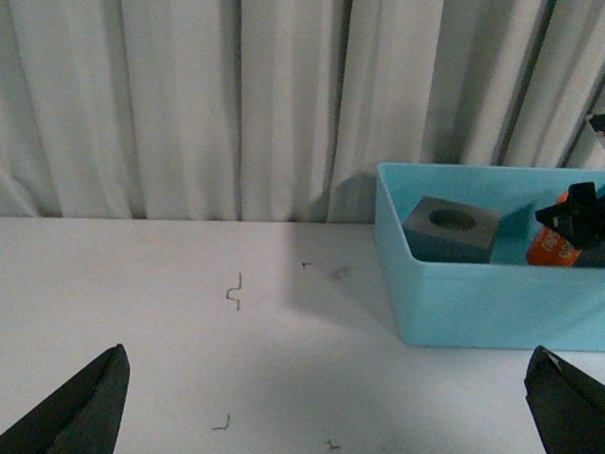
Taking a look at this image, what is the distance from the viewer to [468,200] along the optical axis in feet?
2.13

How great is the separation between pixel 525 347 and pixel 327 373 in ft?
0.65

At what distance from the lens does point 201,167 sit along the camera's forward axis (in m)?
0.65

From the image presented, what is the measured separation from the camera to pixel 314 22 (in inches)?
21.67

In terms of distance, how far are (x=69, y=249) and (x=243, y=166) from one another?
0.810ft

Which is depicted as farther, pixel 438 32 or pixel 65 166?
pixel 65 166

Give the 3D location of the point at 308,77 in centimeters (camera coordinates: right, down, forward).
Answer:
(0.7, -17.4, 58.2)

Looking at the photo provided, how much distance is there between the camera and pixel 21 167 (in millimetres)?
634

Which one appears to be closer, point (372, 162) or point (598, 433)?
point (598, 433)

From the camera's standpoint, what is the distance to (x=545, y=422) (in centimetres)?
9.5

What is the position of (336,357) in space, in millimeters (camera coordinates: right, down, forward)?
(33, 125, 467)

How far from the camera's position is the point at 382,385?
17.26 inches

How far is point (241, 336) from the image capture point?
19.14 inches

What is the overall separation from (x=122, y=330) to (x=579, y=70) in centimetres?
58.9

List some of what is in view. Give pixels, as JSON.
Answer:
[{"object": "box", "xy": [495, 303]}, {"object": "cylinder", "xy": [556, 246]}]

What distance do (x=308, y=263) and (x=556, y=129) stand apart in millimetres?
351

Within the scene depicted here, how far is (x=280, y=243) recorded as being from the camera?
0.64m

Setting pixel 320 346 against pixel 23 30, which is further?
pixel 23 30
